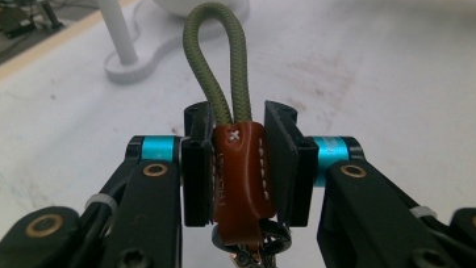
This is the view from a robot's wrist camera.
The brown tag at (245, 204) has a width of 1.8 cm.
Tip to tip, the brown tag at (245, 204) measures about 3.8 cm.
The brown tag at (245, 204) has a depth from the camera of 8.6 cm.
